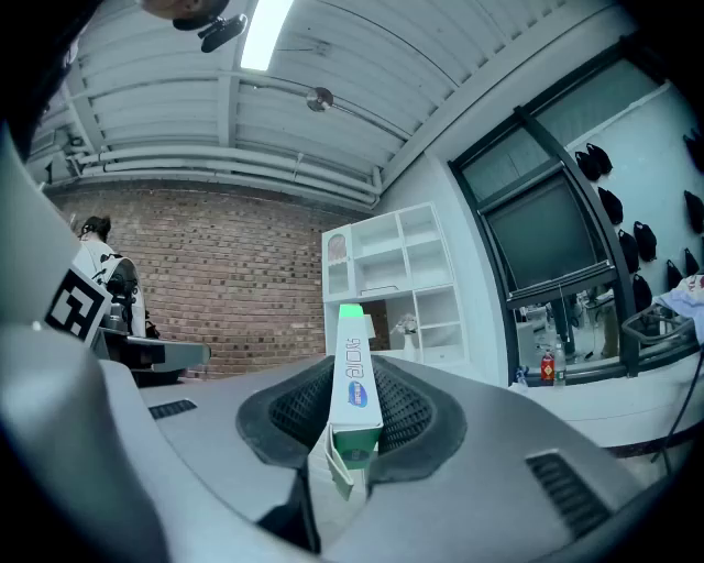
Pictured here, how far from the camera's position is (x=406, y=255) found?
1.14m

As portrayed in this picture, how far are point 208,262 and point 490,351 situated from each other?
2.27 metres

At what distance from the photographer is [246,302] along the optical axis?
1.28 meters

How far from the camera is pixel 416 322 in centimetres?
111.6

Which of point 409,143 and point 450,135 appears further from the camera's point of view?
point 409,143

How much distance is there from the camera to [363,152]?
66.26 inches

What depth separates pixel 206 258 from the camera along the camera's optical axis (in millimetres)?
1199

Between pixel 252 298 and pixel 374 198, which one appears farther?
pixel 374 198

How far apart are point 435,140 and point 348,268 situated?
156.4 cm

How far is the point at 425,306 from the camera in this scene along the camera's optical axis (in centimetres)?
134.0

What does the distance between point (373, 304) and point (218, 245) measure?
1681 mm

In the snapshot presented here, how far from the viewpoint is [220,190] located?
140.2cm

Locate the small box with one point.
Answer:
(354,387)

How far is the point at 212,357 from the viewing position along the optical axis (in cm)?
102.1

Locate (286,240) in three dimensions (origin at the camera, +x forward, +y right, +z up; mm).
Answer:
(1607, -676, 369)

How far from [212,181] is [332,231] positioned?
151.1 cm

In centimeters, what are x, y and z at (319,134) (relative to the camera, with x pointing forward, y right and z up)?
(143.6, -35.6, 150.2)
